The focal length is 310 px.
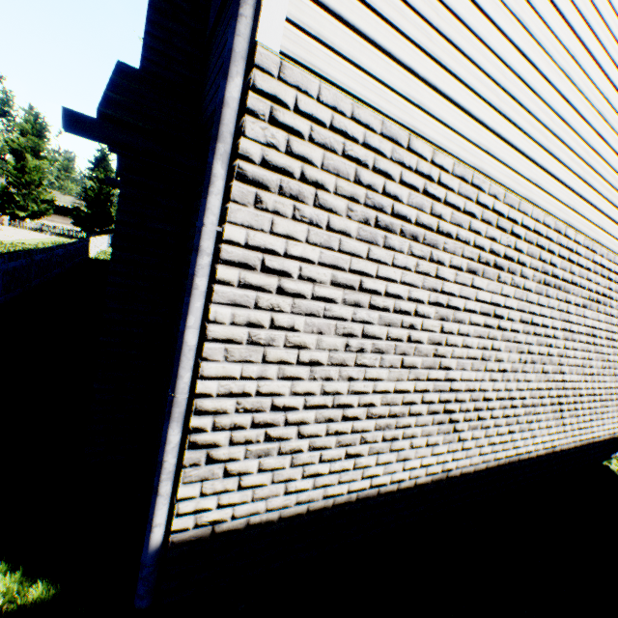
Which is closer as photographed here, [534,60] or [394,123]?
[394,123]

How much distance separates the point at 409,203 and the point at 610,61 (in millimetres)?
3094

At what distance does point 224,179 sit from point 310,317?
1005 millimetres

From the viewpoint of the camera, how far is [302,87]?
178 centimetres

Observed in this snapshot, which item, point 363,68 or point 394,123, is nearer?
point 363,68

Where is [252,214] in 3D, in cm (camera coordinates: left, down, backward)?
(33, -55, -179)

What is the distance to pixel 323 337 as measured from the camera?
2.22 meters

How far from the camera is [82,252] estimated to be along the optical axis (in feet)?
59.8

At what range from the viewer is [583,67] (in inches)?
119

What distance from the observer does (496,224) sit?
2.89 m

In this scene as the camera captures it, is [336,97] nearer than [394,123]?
Yes

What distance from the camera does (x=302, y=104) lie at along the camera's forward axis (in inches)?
70.8

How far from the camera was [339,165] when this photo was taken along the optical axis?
1.99 m

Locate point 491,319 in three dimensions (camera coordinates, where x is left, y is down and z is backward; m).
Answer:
(-1.89, 0.10, -3.18)

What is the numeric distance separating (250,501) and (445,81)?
3358 millimetres

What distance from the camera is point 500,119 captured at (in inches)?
103

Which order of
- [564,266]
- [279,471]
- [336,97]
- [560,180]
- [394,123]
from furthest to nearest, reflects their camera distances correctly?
[564,266], [560,180], [279,471], [394,123], [336,97]

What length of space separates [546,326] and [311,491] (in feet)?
11.1

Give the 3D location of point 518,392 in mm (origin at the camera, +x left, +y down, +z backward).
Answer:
(-2561, 1023, -3785)

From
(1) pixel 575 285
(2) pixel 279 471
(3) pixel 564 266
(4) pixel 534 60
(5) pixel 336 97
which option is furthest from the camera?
(1) pixel 575 285

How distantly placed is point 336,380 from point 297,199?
1339 mm

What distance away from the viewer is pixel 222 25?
2.72 metres

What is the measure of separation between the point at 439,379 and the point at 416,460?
86cm
